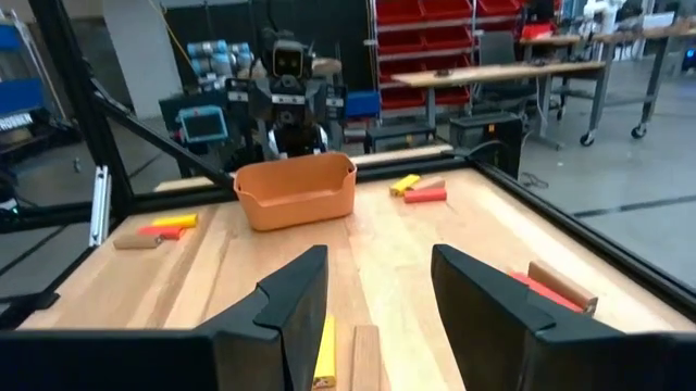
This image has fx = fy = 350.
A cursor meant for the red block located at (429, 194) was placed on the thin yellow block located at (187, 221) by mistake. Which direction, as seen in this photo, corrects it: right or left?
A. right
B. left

A.

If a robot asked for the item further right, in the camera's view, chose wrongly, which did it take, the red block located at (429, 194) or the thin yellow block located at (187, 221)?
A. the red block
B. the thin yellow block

B.

